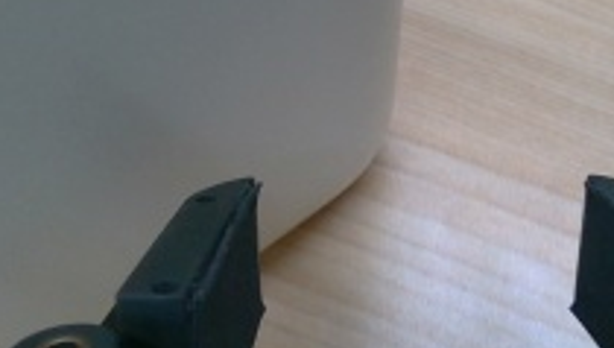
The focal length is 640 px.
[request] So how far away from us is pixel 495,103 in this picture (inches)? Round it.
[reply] 8in
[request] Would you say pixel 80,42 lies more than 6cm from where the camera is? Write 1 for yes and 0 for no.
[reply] 1
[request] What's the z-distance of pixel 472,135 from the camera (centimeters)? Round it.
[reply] 19cm
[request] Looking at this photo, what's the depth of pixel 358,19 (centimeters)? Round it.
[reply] 12cm
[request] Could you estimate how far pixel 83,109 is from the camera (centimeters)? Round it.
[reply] 10cm
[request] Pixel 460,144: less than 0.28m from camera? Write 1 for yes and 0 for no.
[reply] 1
